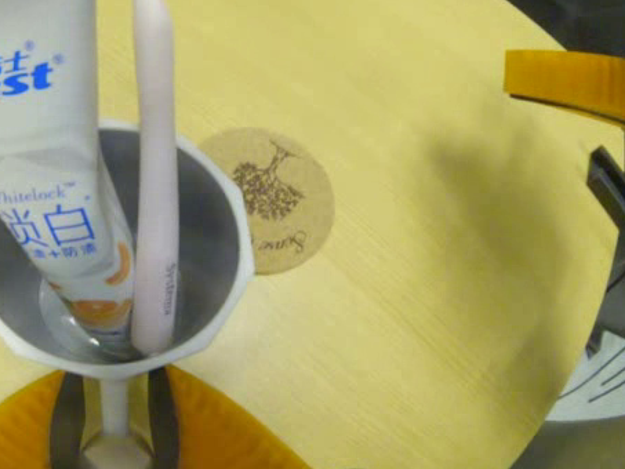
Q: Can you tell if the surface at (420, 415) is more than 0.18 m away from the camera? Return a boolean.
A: true
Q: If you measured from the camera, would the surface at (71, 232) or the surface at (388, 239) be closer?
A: the surface at (71, 232)
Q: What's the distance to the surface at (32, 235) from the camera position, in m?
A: 0.081 m
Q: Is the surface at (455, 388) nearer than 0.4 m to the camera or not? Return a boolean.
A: true
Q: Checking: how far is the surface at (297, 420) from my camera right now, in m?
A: 0.230 m
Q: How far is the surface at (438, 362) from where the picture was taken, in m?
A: 0.275 m
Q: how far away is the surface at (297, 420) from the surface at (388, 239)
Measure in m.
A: 0.136 m
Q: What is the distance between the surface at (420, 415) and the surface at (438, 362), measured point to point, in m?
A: 0.040 m
